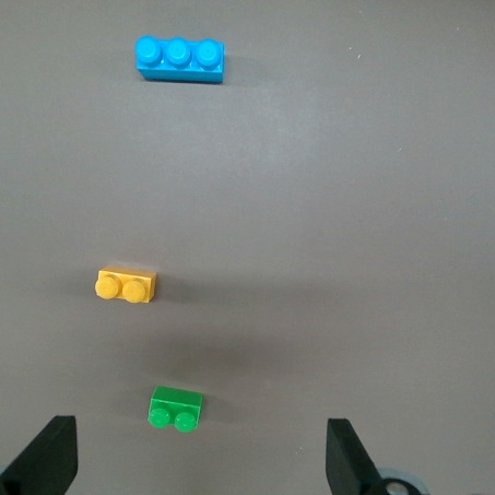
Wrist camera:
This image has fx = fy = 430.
- Estimate the left/right move needed to align the gripper with the blue brick located at (177, 59).
A. 4.6cm right B. 4.6cm left
- B. 4.6cm left
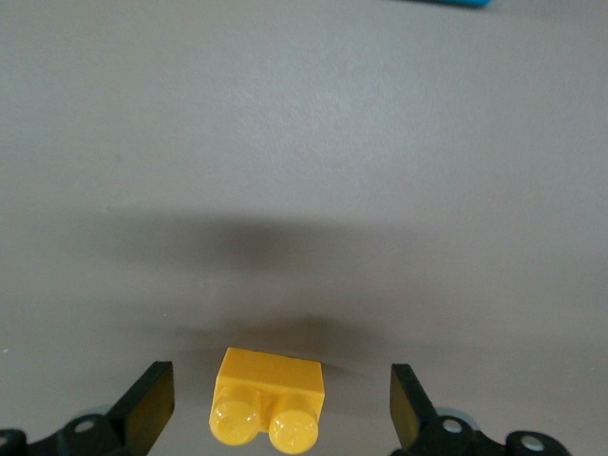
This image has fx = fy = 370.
- Estimate the left/right move needed to align the gripper with the small orange-yellow plastic block.
- 1.1cm left.
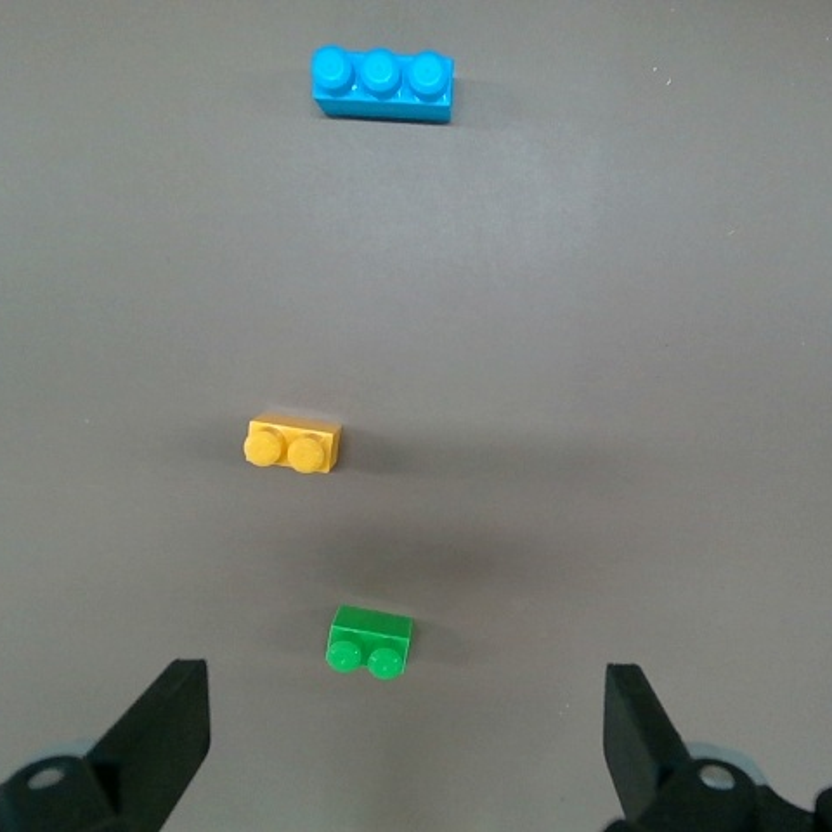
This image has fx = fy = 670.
- Estimate the left/right move needed to align the gripper with the small orange-yellow plastic block.
A. 10.4cm right B. 10.4cm left
- B. 10.4cm left
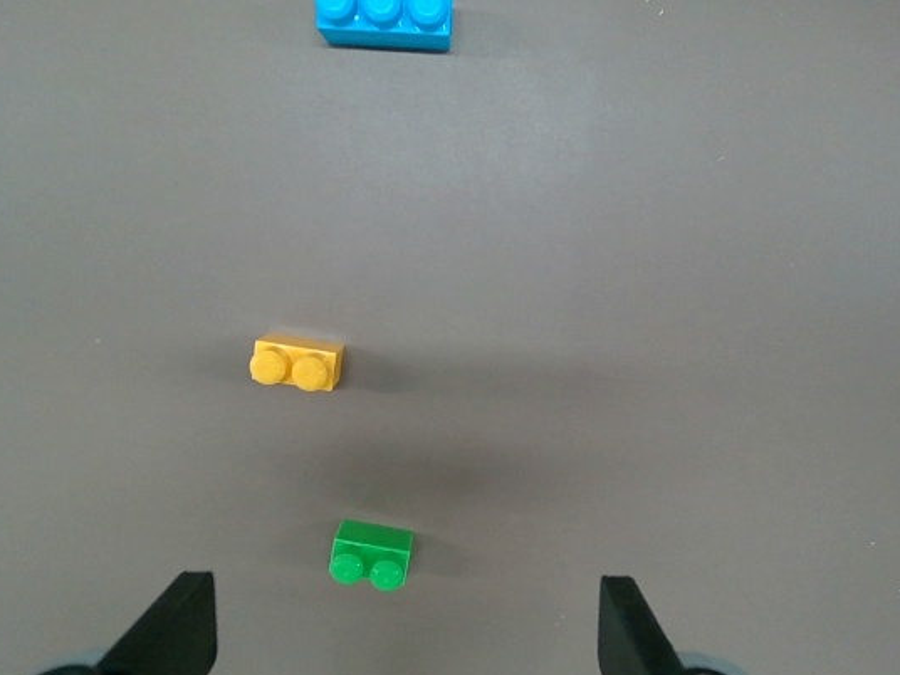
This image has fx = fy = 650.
- Estimate the left/right move needed to align the gripper with the blue brick located at (358, 15).
A. 5.6cm right B. 5.6cm left
- B. 5.6cm left
